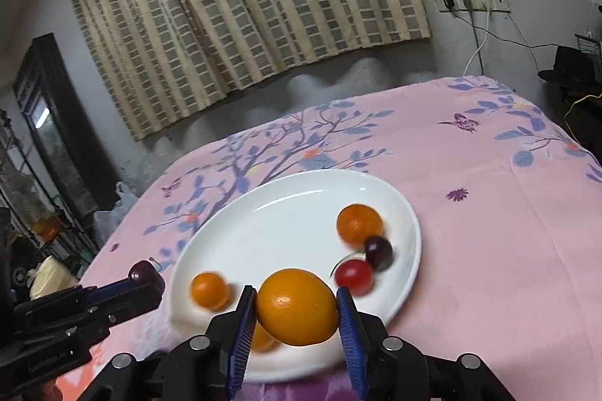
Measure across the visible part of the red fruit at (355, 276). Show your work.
True size ≈ 3.1 cm
Opposite edges: (339, 264), (371, 287)
Size in the image = √((371 − 339)² + (287 − 264)²) = 39 px
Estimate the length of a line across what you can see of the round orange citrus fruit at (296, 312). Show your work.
True size ≈ 3.5 cm
Opposite edges: (288, 268), (303, 345)
Size in the image = √((303 − 288)² + (345 − 268)²) = 78 px
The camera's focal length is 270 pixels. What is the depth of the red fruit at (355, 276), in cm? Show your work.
Distance from the camera = focal length × true size ÷ size in the image = 270 × 3.1 ÷ 39 = 21.5 cm
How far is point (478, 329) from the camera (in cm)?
14.8
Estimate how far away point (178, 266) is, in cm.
28.2
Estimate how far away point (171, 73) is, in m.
0.855
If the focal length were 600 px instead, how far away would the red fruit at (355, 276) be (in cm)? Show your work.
Distance from the camera = focal length × true size ÷ size in the image = 600 × 3.1 ÷ 39 = 47.7 cm
